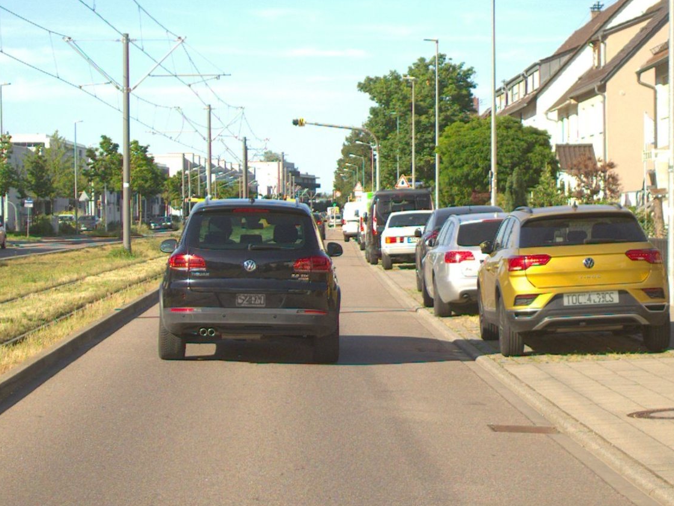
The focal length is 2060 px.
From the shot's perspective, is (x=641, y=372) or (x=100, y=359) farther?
(x=100, y=359)

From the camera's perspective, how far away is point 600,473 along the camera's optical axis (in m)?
12.5

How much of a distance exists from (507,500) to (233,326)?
29.6 feet

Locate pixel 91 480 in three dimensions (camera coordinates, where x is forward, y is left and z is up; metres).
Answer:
(11.61, 1.39, -1.27)

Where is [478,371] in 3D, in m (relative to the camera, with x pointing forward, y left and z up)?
(20.26, -1.39, -1.15)

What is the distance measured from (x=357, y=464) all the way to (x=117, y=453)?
1.54m

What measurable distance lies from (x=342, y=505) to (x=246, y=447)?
2654 mm

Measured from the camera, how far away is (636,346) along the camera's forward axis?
22834 millimetres

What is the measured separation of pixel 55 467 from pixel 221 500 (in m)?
1.51

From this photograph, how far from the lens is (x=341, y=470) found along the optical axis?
12429mm

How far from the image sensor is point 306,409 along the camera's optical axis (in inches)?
633

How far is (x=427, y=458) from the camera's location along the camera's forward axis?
42.8 ft

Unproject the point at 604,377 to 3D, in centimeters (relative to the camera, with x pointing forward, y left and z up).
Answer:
(1877, -242, -112)

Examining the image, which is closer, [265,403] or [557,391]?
[265,403]

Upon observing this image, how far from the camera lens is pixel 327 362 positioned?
2086cm

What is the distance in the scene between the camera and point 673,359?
2055 cm

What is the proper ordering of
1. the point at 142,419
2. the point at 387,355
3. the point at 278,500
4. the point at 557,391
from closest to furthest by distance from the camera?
1. the point at 278,500
2. the point at 142,419
3. the point at 557,391
4. the point at 387,355

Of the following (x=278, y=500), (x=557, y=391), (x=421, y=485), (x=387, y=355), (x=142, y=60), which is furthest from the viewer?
(x=142, y=60)

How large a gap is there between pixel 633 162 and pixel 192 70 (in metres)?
17.1

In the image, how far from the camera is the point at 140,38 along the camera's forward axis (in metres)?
65.9

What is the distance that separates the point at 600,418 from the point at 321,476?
4035 millimetres

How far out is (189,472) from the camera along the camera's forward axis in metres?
12.1

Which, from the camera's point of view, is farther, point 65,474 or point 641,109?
point 641,109
